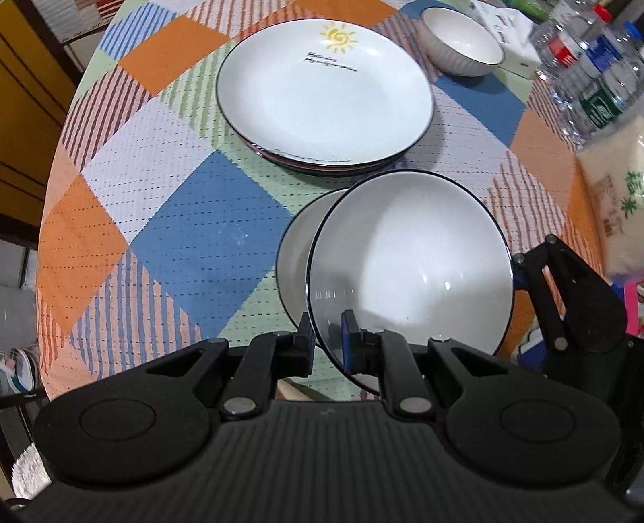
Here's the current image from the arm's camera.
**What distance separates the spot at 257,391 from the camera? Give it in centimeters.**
I'd estimate 6.6 cm.

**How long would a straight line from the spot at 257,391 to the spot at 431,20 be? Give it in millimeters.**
Looks like 441 mm.

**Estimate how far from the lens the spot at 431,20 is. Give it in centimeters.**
Maybe 29.8 cm.

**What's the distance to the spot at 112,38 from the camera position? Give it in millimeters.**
293 mm.

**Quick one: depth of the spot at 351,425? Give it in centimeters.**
About 5.5 cm from the camera.

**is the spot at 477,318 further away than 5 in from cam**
Yes

